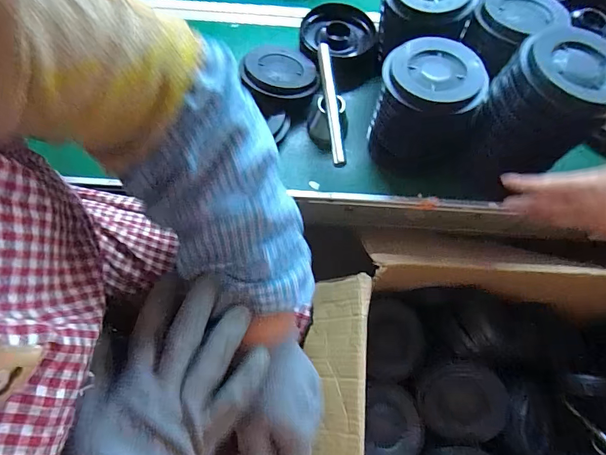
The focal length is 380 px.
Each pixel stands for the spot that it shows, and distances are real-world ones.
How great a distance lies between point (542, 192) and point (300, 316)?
0.956 feet

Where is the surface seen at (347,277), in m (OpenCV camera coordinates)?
(0.064, 0.071, 0.560)

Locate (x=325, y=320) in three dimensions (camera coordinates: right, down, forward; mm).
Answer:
(31, 133, 556)

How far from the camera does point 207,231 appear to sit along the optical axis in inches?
10.51

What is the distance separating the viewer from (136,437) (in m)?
0.240

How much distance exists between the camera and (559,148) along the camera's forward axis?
45.8cm

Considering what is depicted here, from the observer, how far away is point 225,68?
24.9cm

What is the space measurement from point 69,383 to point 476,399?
0.557m

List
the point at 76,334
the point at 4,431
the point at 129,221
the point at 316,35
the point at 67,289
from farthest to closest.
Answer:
1. the point at 316,35
2. the point at 129,221
3. the point at 67,289
4. the point at 76,334
5. the point at 4,431

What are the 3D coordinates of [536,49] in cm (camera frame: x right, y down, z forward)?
(25.8, -19.8, 42.7)

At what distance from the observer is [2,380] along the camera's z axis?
17.7 cm

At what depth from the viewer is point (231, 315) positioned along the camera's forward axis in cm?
27.5

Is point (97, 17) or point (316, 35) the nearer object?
point (97, 17)

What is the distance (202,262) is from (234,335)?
5.7 cm

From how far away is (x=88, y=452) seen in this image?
0.234m

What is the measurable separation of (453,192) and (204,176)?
0.428m

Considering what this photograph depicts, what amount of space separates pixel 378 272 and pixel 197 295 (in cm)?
31.8

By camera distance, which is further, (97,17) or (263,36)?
(263,36)

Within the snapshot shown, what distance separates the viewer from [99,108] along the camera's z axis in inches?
8.14

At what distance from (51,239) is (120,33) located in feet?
0.434

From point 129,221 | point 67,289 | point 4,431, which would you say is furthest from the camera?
point 129,221

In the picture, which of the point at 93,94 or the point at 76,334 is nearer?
the point at 93,94

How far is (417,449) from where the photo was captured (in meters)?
0.577
